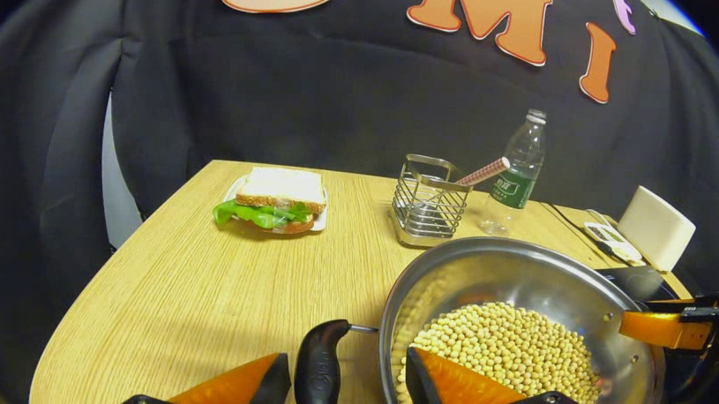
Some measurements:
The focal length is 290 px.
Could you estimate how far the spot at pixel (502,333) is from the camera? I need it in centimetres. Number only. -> 21.1
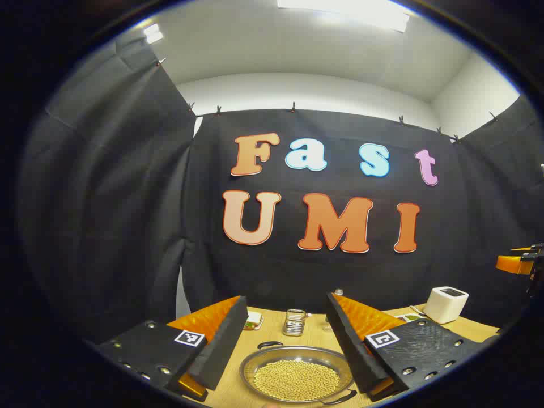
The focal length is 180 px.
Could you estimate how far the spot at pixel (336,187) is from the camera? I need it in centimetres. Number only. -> 89.1
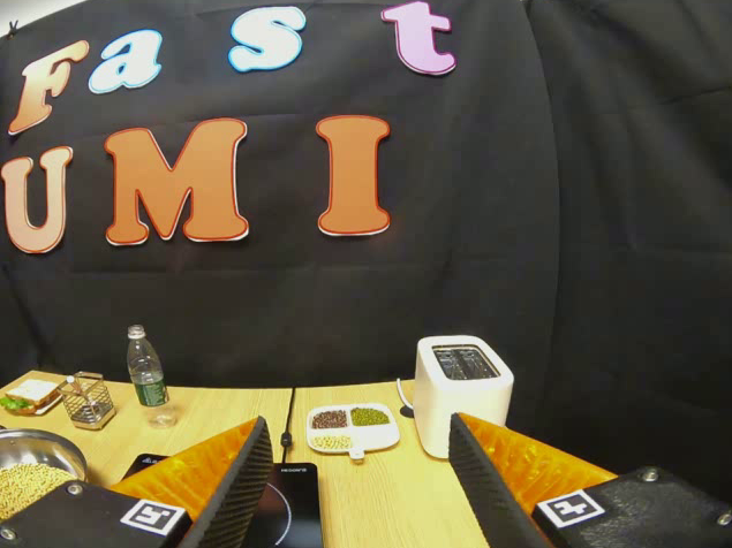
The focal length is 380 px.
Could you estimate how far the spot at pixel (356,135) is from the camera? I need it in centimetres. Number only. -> 78.9
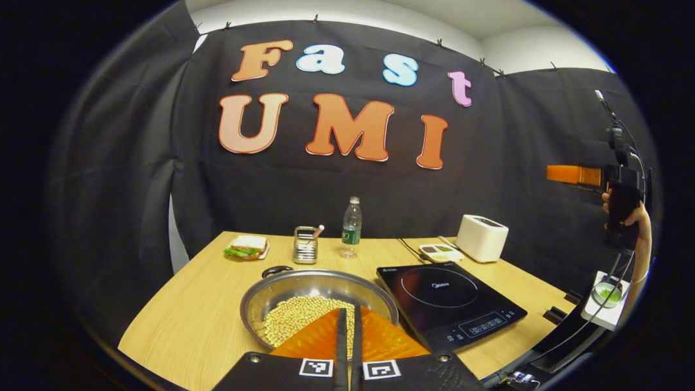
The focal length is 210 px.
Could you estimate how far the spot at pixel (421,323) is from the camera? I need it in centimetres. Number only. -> 30.8
